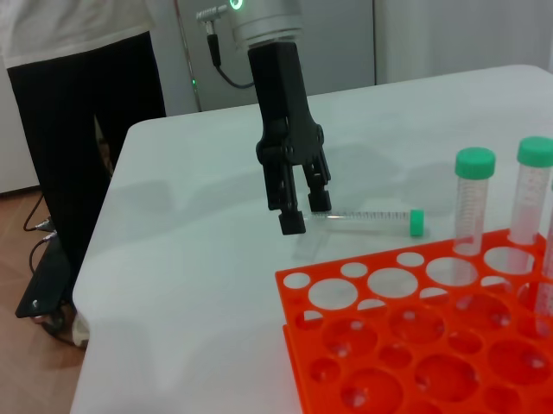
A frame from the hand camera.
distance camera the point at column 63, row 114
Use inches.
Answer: Approximately 47.2 in.
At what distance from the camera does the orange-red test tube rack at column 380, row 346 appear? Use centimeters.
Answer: Roughly 27.5 cm.
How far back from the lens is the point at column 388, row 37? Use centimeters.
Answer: Somewhere near 173.6 cm.
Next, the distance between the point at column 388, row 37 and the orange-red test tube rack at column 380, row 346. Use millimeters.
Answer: It's about 1621 mm.
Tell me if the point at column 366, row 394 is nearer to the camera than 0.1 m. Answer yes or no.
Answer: no
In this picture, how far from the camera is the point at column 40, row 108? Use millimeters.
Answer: 1169 mm, roughly.
